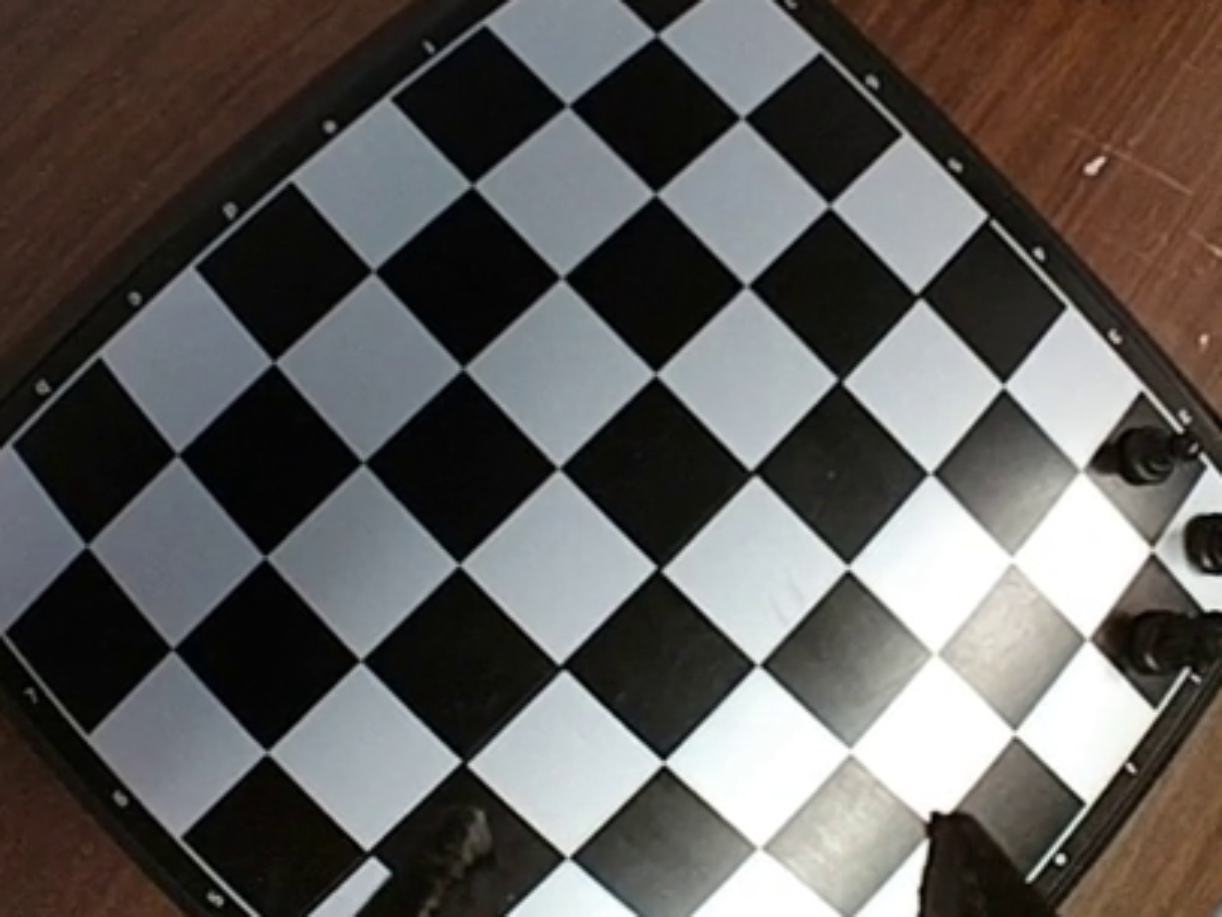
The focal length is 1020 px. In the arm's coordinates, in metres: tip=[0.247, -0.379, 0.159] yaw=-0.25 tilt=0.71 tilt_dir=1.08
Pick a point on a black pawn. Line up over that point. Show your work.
Black pawn: pixel (1172, 640)
Spot straight below the gripper: (595, 721)
Error right in the picture ≈ 0.144 m
Error up in the picture ≈ 0.014 m
Picture right, in the arm's axes = (cos(yaw), sin(yaw)) = (cos(-0.25), sin(-0.25)) = (0.969, -0.247)
Picture up, in the arm's axes = (-sin(yaw), cos(yaw)) = (0.247, 0.969)
Move = error right × picture right + error up × picture up = 0.144 × (0.969, -0.247) + 0.014 × (0.247, 0.969) = (0.143, -0.022) m
New position = tip + move = (0.247, -0.379) + (0.143, -0.022) = (0.390, -0.401) m
Distance to move = √(0.143² + (-0.022)²) = 0.145 m
Already lined up (within 0.02 m)? 0.145 ≥ 0.02, so no
